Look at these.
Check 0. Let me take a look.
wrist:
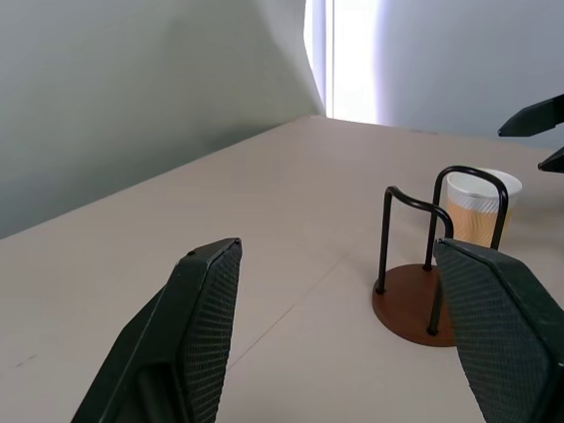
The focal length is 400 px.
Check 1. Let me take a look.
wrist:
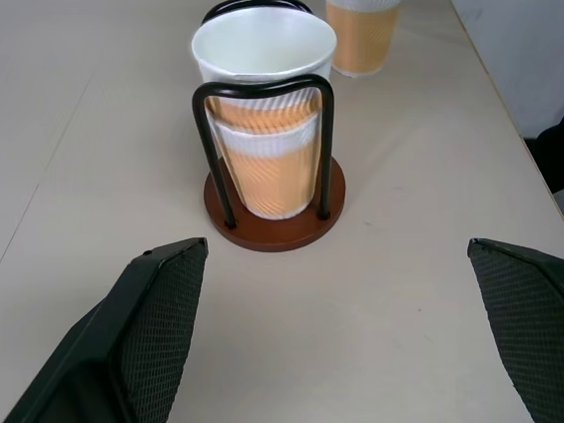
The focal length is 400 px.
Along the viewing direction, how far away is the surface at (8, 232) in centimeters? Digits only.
29.2
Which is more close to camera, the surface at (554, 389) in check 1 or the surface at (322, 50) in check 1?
surface at (554, 389) in check 1
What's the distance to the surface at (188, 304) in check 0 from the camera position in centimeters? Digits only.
6.8
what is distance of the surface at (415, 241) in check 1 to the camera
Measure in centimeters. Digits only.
26.0
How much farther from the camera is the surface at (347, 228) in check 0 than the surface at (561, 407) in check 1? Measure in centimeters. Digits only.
41.8
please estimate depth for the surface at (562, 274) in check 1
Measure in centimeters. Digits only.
7.1
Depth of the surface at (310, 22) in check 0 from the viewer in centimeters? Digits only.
95.0
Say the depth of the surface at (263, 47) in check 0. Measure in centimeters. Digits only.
85.9
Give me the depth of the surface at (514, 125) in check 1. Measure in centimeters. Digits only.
32.2
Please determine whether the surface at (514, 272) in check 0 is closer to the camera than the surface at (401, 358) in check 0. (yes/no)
Yes.
